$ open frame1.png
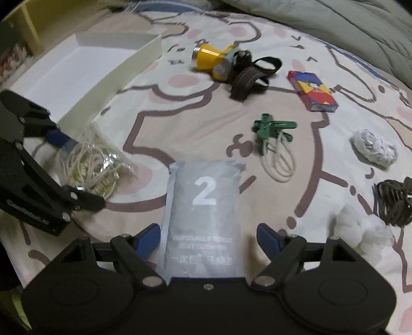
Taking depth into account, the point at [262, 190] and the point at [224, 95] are fifteen centimetres apart.
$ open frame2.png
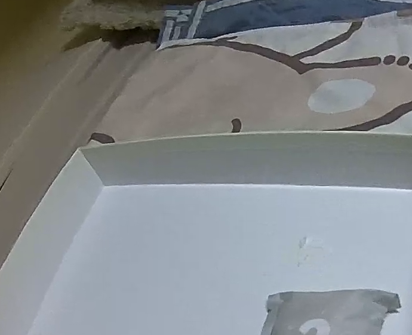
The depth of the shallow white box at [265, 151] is thirty-three centimetres.
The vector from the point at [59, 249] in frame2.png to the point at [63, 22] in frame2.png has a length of fifty centimetres.
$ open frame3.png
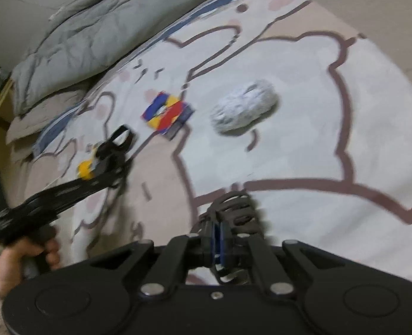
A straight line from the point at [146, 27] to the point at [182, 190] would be fifty-three centimetres long.
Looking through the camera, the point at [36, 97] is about fifty-nine centimetres away.
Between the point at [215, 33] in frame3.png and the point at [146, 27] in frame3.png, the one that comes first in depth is the point at [215, 33] in frame3.png.
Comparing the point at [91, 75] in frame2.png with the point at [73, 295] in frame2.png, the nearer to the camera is the point at [73, 295] in frame2.png.
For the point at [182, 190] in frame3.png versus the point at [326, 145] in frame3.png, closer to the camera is the point at [326, 145] in frame3.png.
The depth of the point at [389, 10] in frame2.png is forty-five centimetres.
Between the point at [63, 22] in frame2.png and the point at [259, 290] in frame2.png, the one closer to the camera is the point at [259, 290] in frame2.png.
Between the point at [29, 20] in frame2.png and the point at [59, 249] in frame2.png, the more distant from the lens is the point at [29, 20] in frame2.png.
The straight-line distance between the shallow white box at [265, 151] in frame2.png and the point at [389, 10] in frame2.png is twenty-six centimetres.
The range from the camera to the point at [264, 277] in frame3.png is six centimetres.
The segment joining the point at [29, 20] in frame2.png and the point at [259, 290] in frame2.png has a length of eighty-three centimetres.
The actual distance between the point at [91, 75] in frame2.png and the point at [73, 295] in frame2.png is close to forty-two centimetres.
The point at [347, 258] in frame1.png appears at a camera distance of seven centimetres.
